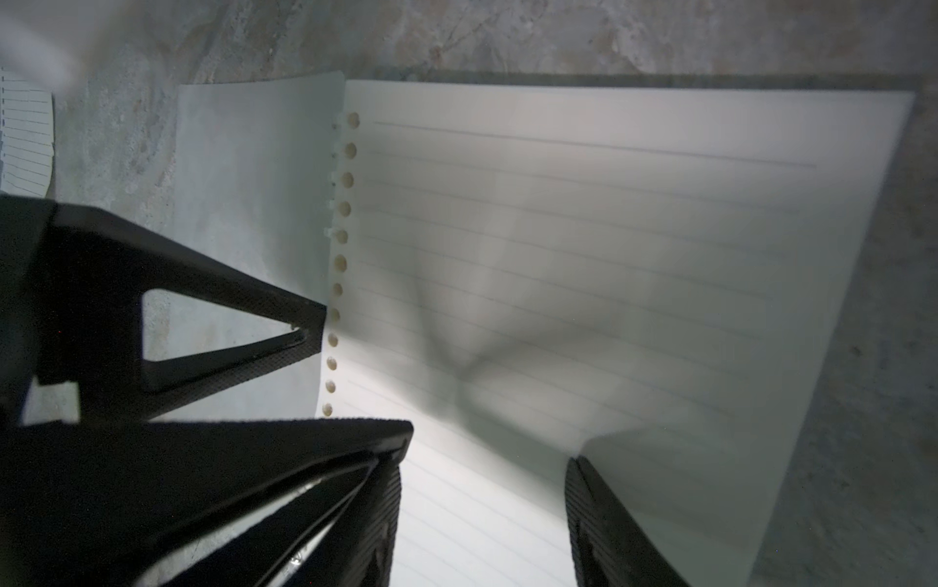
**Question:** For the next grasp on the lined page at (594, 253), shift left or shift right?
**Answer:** right

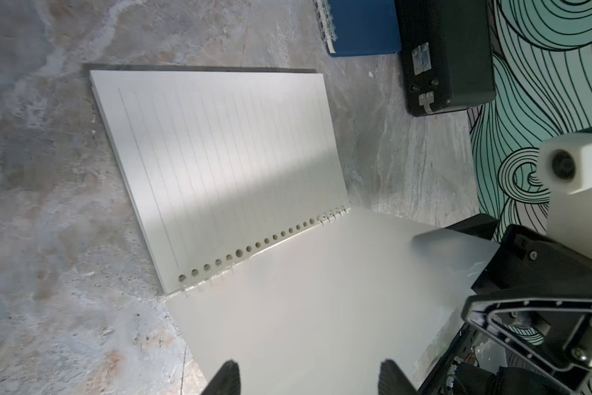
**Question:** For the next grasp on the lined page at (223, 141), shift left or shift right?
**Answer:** left

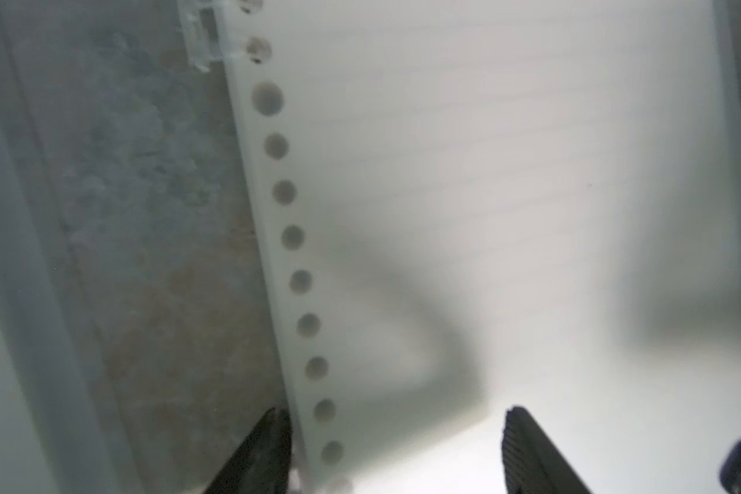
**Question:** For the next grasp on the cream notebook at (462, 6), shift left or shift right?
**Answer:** right

